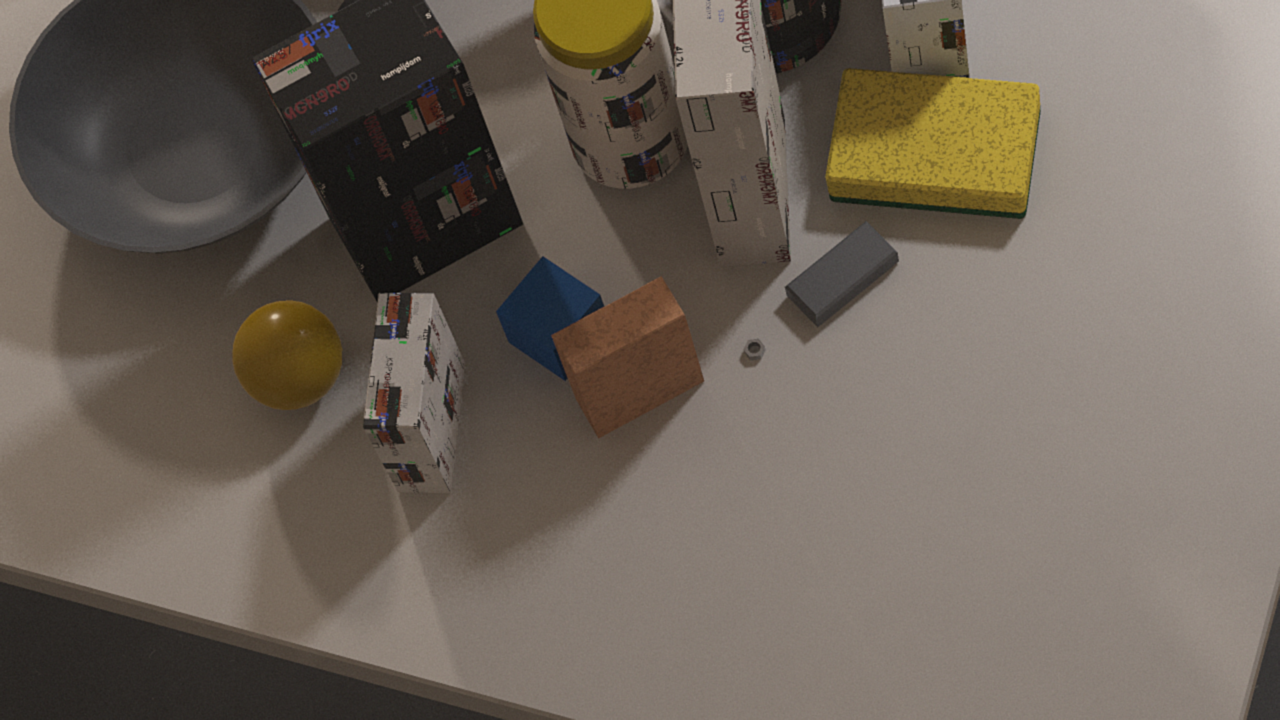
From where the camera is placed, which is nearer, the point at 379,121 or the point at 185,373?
the point at 379,121

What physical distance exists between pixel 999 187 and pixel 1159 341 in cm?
11.4

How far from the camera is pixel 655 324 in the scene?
1.693 metres

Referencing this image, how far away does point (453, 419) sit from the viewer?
5.783 ft

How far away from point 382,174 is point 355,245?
2.26 inches

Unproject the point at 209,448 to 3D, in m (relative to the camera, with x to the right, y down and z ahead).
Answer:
(-0.225, 0.046, 1.790)

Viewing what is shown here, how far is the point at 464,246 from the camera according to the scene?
180.6 centimetres

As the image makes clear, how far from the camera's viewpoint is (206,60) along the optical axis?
1.881 m

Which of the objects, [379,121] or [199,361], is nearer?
[379,121]

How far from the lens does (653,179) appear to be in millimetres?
1809

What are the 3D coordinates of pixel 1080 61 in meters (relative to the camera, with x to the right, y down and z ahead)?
(0.233, -0.158, 1.813)

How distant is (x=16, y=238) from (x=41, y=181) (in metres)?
0.047

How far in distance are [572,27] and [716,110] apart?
0.103m

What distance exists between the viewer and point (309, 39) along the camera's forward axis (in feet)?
5.502

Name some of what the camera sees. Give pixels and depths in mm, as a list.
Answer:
- box [391, 139]: 1684 mm
- block [545, 312]: 1752 mm

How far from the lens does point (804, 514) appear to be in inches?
68.07

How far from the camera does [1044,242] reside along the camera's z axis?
69.80 inches
